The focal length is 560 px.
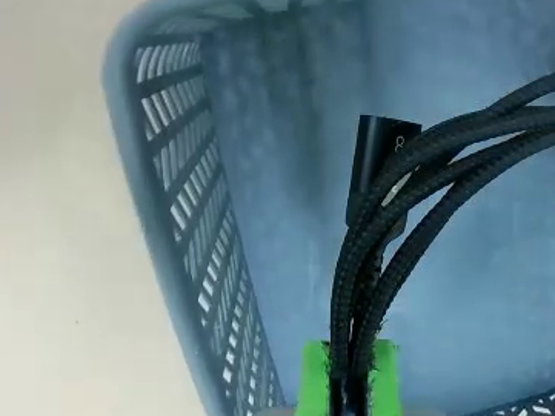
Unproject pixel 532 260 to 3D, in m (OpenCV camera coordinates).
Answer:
(0.157, 0.032, 0.317)

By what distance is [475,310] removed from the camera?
1.084ft

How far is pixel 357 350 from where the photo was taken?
0.13 metres

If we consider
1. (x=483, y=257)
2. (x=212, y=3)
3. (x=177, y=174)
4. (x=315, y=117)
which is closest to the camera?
(x=212, y=3)

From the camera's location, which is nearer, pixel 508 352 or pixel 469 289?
pixel 469 289

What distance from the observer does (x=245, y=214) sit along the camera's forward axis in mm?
305

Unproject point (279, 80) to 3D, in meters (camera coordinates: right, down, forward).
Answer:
(0.000, -0.065, 0.279)

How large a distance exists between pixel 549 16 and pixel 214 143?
193mm

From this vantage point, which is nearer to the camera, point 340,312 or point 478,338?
point 340,312

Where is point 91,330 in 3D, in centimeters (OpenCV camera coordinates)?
(-11.9, 7.6, 33.5)

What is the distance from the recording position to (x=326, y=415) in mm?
114

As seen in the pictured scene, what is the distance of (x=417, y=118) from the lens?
28.6 centimetres

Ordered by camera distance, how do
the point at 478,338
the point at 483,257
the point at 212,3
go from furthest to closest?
1. the point at 478,338
2. the point at 483,257
3. the point at 212,3

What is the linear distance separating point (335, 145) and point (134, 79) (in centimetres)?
14.7

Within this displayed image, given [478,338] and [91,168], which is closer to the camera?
[91,168]

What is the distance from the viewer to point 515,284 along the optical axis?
323 millimetres

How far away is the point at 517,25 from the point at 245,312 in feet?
0.69

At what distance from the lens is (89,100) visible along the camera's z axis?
0.934 feet

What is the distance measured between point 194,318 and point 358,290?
7.8 cm

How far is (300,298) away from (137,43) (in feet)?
0.67

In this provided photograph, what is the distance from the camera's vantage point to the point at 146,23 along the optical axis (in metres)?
0.15

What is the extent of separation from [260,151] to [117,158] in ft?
0.26

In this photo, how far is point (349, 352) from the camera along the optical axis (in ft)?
0.44
